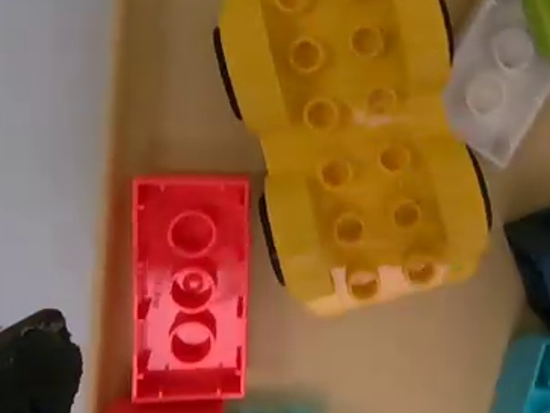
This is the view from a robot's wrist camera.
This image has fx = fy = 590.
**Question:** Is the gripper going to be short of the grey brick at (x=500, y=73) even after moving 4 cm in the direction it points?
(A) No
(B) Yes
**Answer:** B

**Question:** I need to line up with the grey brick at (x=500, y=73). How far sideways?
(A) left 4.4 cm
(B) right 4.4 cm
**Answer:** B

